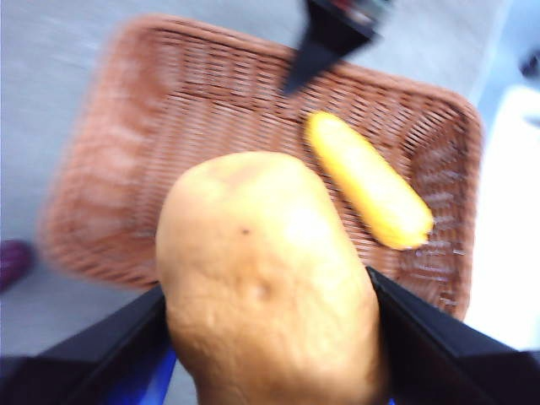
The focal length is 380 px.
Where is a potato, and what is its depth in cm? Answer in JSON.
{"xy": [272, 307], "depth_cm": 8.3}
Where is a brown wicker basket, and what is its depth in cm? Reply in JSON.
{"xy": [186, 94], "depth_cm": 36.4}
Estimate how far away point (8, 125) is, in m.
0.470
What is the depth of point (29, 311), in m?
0.373
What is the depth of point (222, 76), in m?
0.341
